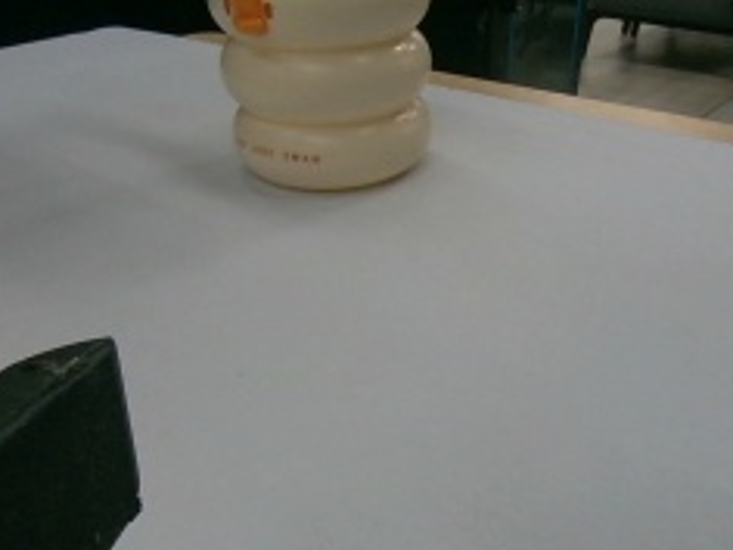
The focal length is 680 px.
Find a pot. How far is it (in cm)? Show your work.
Location: (330, 94)
Opposite edges: (231, 96), (420, 96)
Size in the image = 420 − 231 = 189 px
Real size ≈ 8.9 cm
Depth = focal length × real size / size in the image = 680 × 8.9 / 189 = 32.0 cm
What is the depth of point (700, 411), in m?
0.204
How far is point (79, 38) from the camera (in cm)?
63.2
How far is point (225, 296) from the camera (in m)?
0.261
